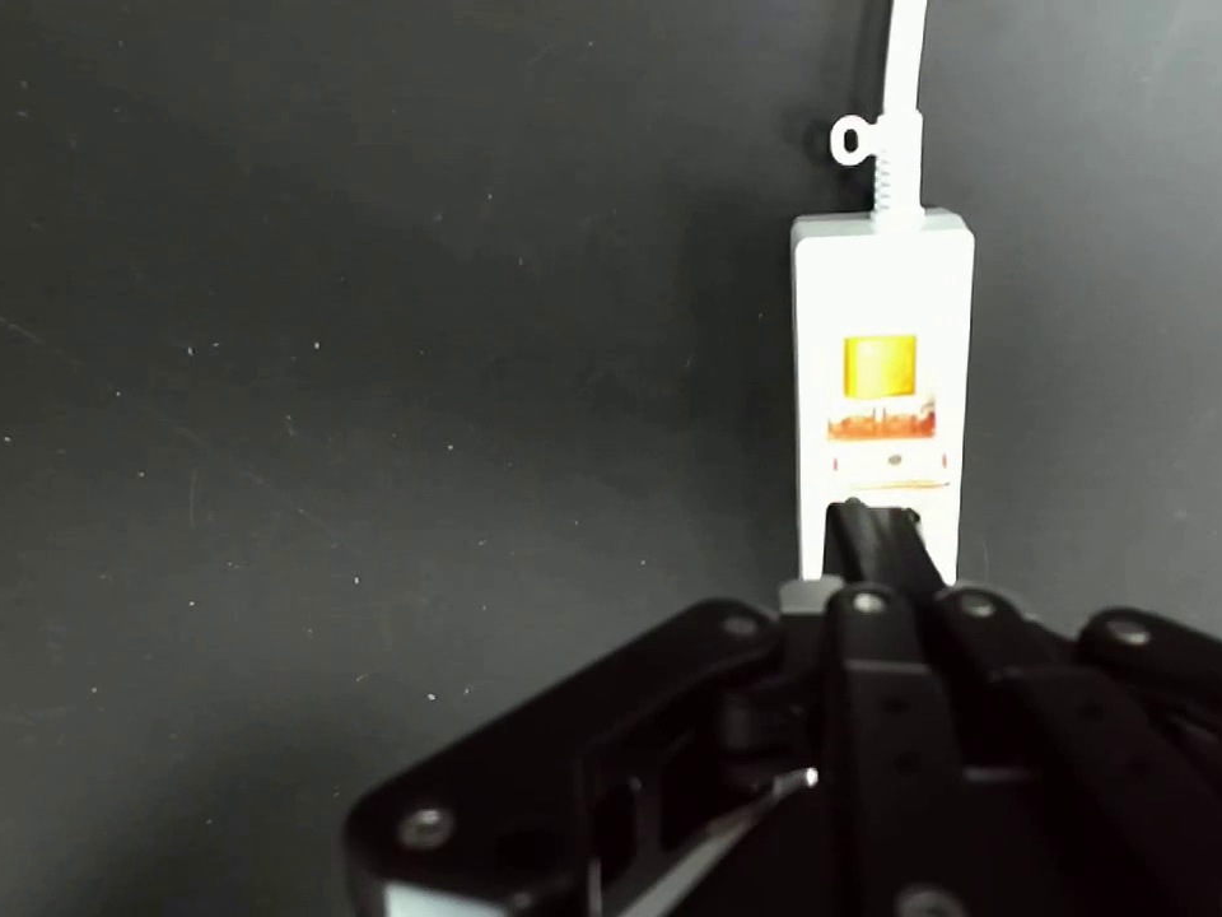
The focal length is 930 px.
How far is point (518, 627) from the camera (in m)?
0.370
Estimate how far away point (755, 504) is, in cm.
34.1
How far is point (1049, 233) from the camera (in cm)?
29.4
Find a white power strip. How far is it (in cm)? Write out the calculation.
Position in the image: (886, 259)
Opposite edges: (793, 291), (970, 291)
Size in pixels = 970 - 793 = 177 px
Real size ≈ 4.9 cm
Depth = focal length × real size / size in pixels = 930 × 4.9 / 177 = 25.7 cm
